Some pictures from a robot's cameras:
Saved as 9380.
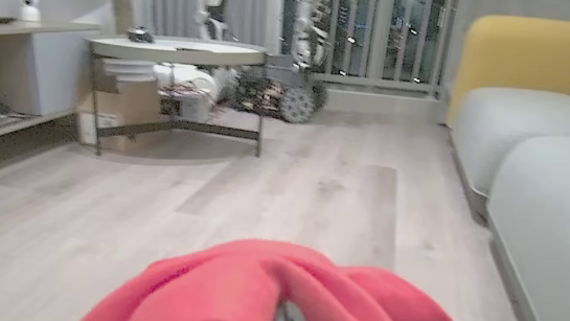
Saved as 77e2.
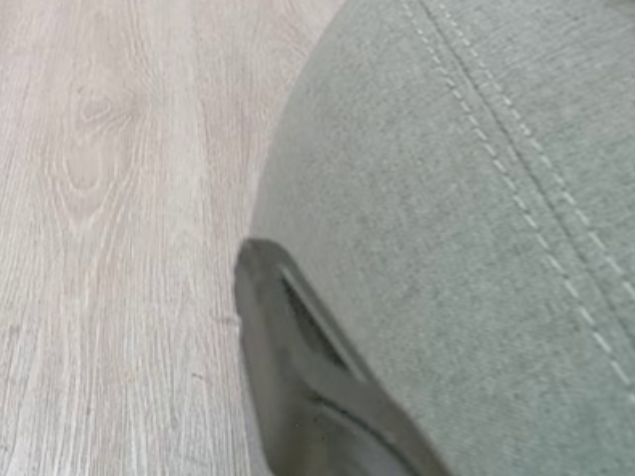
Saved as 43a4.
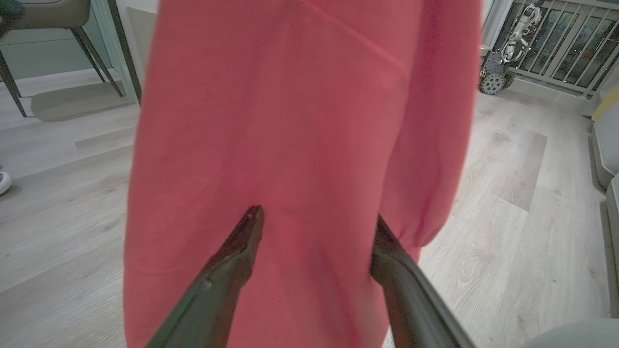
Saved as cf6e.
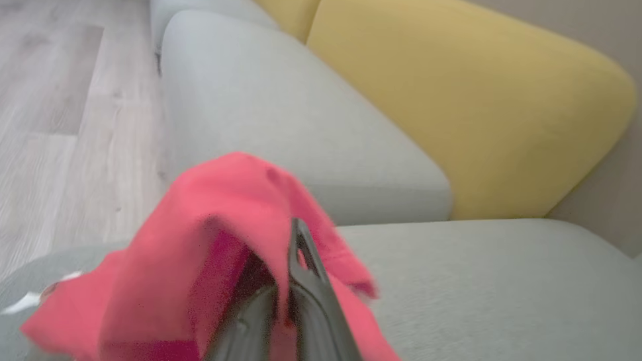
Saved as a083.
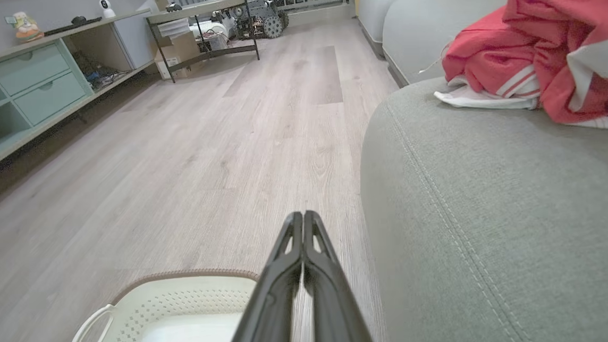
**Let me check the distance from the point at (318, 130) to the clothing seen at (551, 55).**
0.91m

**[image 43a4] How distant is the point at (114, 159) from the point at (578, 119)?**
3.65m

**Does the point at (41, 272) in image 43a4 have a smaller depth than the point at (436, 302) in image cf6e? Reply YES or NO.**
NO

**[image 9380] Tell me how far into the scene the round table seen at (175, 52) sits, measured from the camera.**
2.08m

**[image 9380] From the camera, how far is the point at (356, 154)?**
2.67m

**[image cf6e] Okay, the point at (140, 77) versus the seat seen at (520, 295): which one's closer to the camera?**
the seat seen at (520, 295)

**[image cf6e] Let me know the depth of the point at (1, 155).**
0.79m

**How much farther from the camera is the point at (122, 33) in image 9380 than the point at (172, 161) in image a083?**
1.74m

